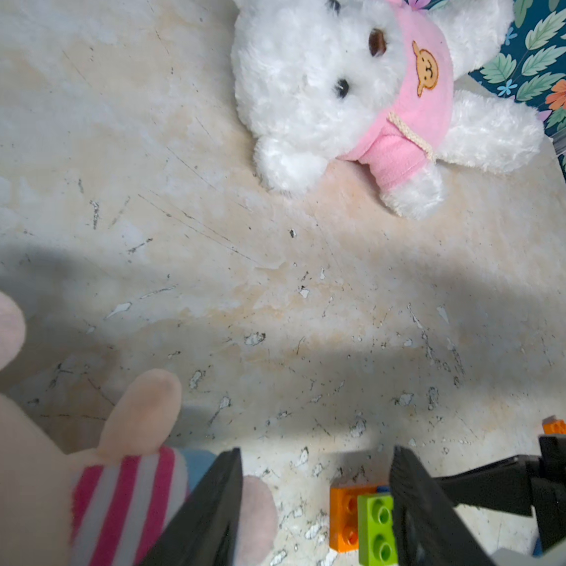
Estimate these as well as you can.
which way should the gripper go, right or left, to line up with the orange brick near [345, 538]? right
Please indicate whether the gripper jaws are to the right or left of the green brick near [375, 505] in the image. left
